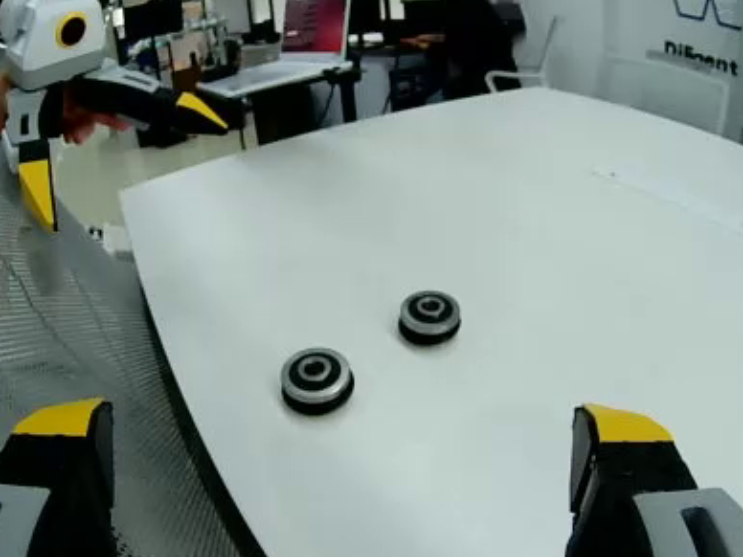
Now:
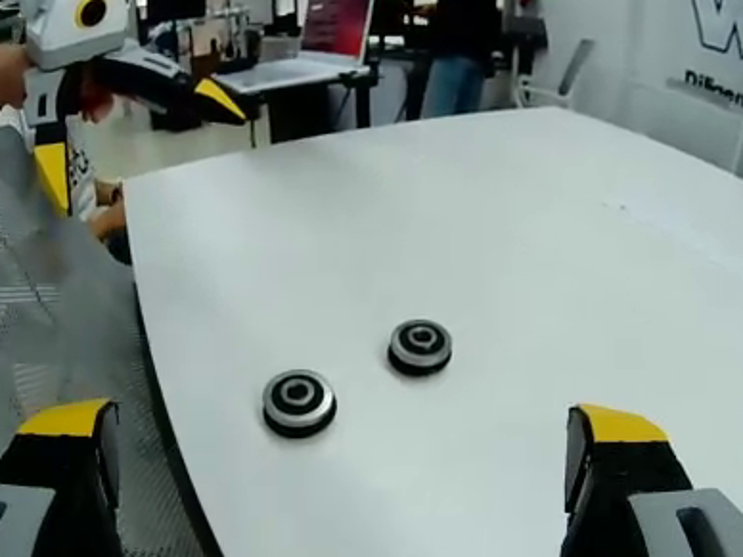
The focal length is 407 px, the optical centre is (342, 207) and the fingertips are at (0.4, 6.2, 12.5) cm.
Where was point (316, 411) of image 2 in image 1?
[334, 386]
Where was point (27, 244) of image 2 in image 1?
[22, 259]
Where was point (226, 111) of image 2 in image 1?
[210, 123]
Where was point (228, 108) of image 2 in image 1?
[212, 119]
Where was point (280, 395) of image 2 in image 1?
[297, 373]
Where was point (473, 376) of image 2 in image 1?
[484, 343]
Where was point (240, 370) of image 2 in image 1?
[254, 353]
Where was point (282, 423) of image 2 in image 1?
[301, 401]
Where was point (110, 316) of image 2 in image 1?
[111, 322]
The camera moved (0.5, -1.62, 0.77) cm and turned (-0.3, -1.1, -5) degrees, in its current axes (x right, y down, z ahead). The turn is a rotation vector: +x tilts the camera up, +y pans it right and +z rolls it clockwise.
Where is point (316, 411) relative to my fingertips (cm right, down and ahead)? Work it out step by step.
Match in image 1: (334, 386)
Lens distortion: too large to triangulate
Depth ≈ 21.3 cm
Right of the camera ≈ -1.5 cm
Down from the camera ≈ 11.7 cm
Offset = (right, down, depth) - fingertips = (-1.5, 11.7, 21.3) - (0.4, 6.2, 12.5) = (-1.9, 5.5, 8.8) cm
Between the fingers? no
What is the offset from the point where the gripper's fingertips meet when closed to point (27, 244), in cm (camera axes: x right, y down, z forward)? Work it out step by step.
Match in image 1: (22, 259)
Lens distortion: too large to triangulate
Depth ≈ 22.7 cm
Right of the camera ≈ -22.6 cm
Down from the camera ≈ 2.6 cm
Offset = (right, down, depth) - fingertips = (-22.6, 2.6, 22.7) - (0.4, 6.2, 12.5) = (-23.0, -3.6, 10.2) cm
Between the fingers? no
